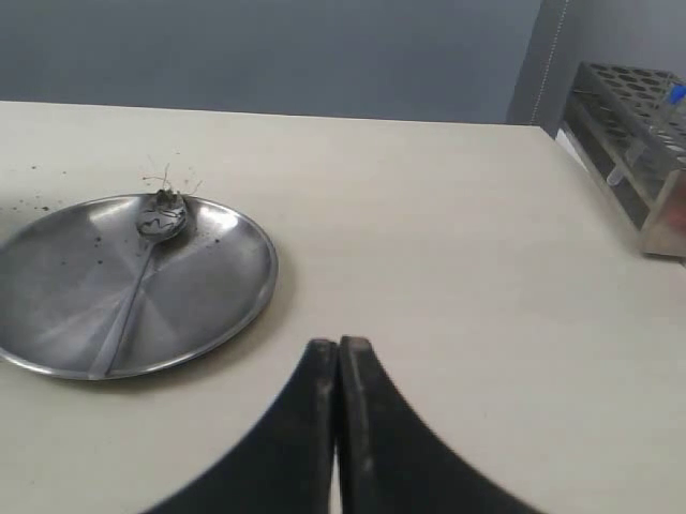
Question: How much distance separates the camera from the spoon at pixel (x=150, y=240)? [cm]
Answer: 42.1 cm

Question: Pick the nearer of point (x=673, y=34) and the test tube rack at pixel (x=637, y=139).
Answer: The test tube rack at pixel (x=637, y=139)

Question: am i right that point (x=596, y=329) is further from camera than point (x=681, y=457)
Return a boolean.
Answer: True

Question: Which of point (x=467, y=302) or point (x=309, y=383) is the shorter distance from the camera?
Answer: Point (x=309, y=383)

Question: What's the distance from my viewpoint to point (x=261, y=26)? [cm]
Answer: 82.7 cm

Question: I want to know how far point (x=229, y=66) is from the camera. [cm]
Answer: 86.0 cm

